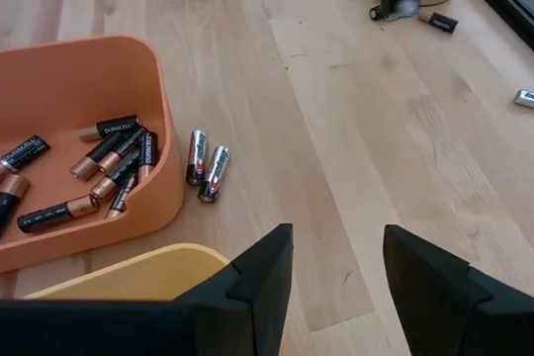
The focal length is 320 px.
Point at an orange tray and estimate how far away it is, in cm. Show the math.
Position in the image: (72, 84)
Opposite edges: (61, 44), (91, 248)
Size in pixels = sqrt((91 - 61)**2 + (248 - 44)**2) = 206 px
Physical size ~ 15.0 cm
Depth = focal length * physical size / size in pixels = 320 * 15.0 / 206 = 23.3 cm
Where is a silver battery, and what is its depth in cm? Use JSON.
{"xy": [195, 171], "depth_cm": 26.2}
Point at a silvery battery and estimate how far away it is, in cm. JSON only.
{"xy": [531, 99], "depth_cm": 33.0}
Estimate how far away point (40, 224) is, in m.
0.232
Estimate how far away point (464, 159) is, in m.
0.296
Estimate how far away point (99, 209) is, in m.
0.248
